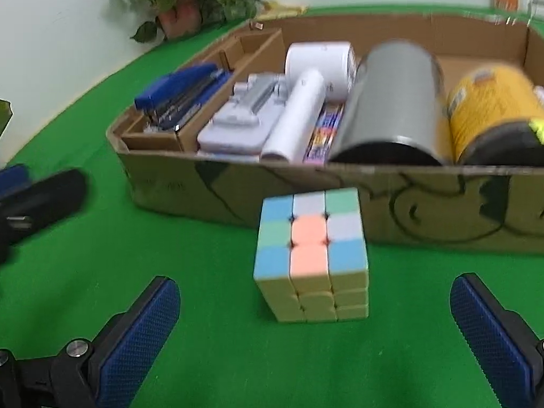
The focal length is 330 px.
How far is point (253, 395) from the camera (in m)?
0.165
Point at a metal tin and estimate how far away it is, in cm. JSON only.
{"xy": [394, 117], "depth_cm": 21.3}
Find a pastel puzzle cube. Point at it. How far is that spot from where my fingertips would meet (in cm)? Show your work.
Where the fingertips would meet: pixel (319, 271), depth ≈ 12.9 cm
Pastel puzzle cube: pixel (311, 269), depth ≈ 15.8 cm
Forward = object depth − fingertip depth = 15.8 − 12.9 = 2.9 cm
Right of the fingertips ≈ -0.3 cm
Down from the fingertips ≈ 0.7 cm
Distance = √(forward² + right² + down²) = √(2.9² + (-0.3)² + 0.7²) = 3.0 cm
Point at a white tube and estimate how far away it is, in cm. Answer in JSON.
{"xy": [287, 141], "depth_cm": 24.2}
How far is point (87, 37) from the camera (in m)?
0.730
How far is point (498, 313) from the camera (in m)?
0.079
